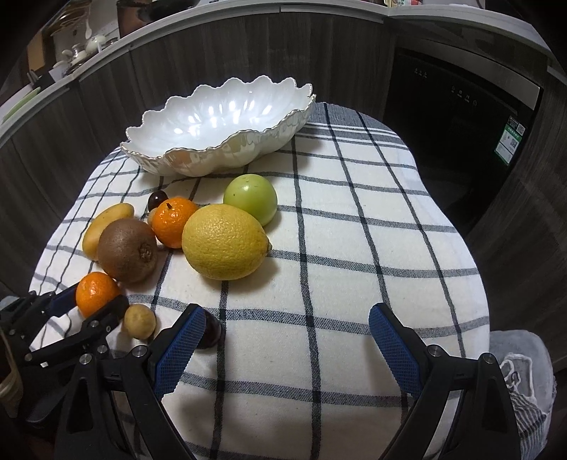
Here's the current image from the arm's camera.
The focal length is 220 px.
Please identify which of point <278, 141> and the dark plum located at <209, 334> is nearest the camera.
the dark plum located at <209, 334>
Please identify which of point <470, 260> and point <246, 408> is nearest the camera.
point <246, 408>
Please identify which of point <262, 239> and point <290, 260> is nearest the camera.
point <262, 239>
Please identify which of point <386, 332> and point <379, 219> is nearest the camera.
point <386, 332>
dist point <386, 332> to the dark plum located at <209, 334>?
approximately 103 millimetres
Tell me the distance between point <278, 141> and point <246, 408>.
approximately 243 millimetres
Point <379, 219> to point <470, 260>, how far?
approximately 112 millimetres
